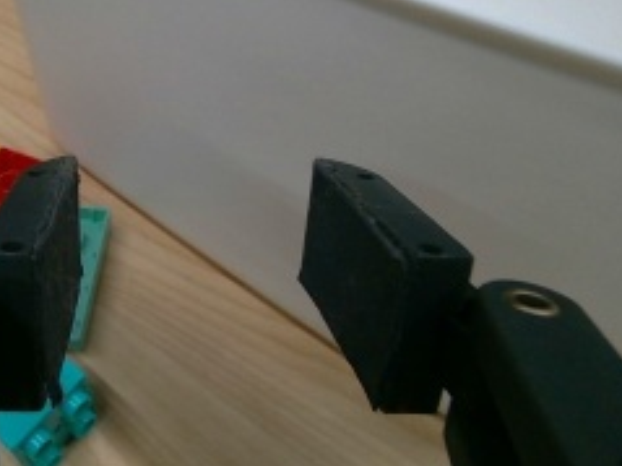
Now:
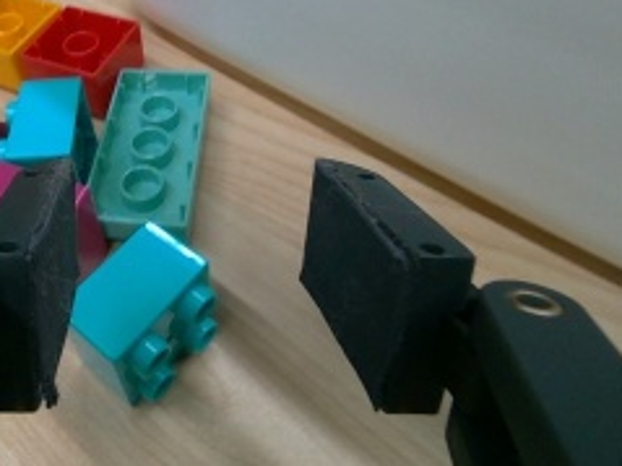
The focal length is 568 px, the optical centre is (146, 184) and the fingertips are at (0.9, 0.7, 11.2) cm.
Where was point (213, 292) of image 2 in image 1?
[88, 395]
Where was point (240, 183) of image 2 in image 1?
[128, 298]
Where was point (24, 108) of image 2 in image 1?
out of view
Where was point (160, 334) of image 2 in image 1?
[48, 427]
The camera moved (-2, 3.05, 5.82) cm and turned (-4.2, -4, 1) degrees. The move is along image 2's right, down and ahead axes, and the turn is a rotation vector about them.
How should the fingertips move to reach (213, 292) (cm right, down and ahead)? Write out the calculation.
Match in image 1: (88, 395)
Lens distortion: small
Without the rotation = (88, 395) rotated by (4.2, 4, -1) degrees = (132, 349)
Shift in x = 132 - 213 = -81 px
Pixels from centre = 132 - 146 = -14 px
Depth = (focal length · move right - pixels from centre · move ahead) / shift = (568 · (-2) - (-14) · 5.82) / (-81) = (-1136 - (-81.48)) / (-81) = -1054.52 / (-81) = 13.0 cm
Right of the camera = (x - centre x) · depth / focal length = (213 - 146) · 13.0 / 568 = 1.5 cm
Down from the camera = (y - centre y) · depth / focal length = (292 - 184) · 13.0 / 568 = 2.5 cm
Offset = (right, down, depth) - fingertips = (1.5, 2.5, 13.0) - (0.9, 0.7, 11.2) = (0.6, 1.8, 1.8) cm
Between the fingers? no
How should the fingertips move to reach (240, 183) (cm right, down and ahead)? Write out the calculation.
Match in image 1: (128, 298)
Lens distortion: small
Without the rotation = (128, 298) rotated by (4.2, 4, -1) degrees = (169, 255)
Shift in y = 255 - 183 = 72 px
Pixels from centre = 255 - 184 = 71 px
Depth = (focal length · move down - pixels from centre · move ahead) / shift = (568 · 3.05 - 71 · 5.82) / 72 = (1732.4 - 413.22) / 72 = 1319.18 / 72 = 18.3 cm
Right of the camera = (x - centre x) · depth / focal length = (240 - 146) · 18.3 / 568 = 3.0 cm
Down from the camera = (y - centre y) · depth / focal length = (183 - 184) · 18.3 / 568 = 0.0 cm
Offset = (right, down, depth) - fingertips = (3.0, 0.0, 18.3) - (0.9, 0.7, 11.2) = (2.1, -0.7, 7.1) cm
Between the fingers? no
